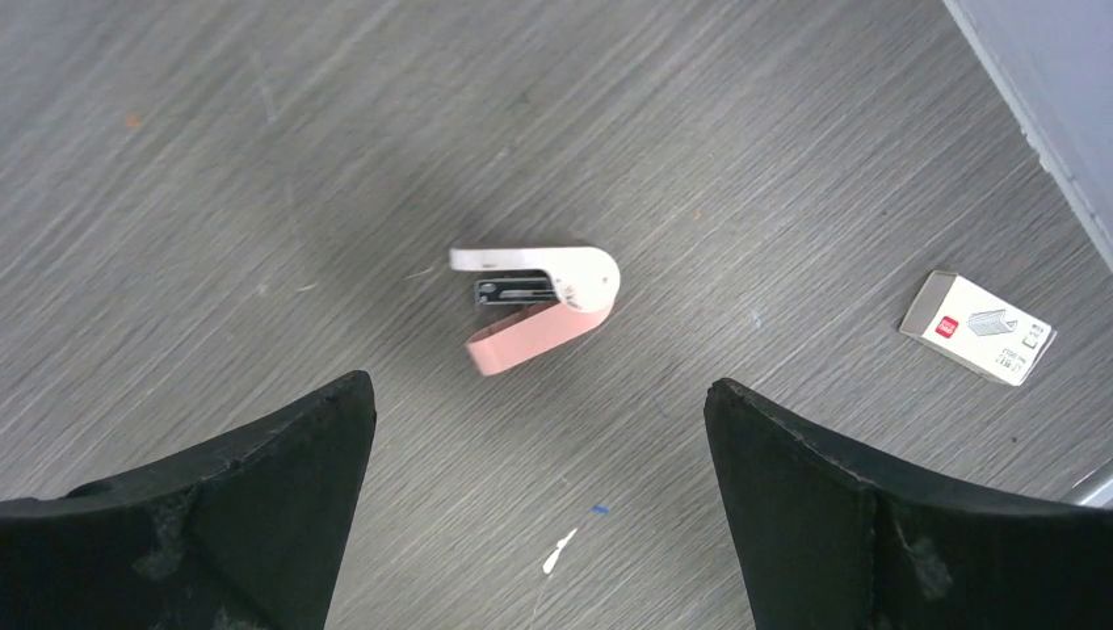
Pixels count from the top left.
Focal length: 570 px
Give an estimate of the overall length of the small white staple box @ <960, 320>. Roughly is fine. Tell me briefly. About 59 mm, I think.
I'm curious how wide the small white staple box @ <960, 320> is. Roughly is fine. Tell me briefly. Around 32 mm across.
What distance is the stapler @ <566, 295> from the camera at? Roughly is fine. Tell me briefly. Looks like 221 mm.
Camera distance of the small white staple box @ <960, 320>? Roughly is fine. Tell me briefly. Depth: 246 mm.
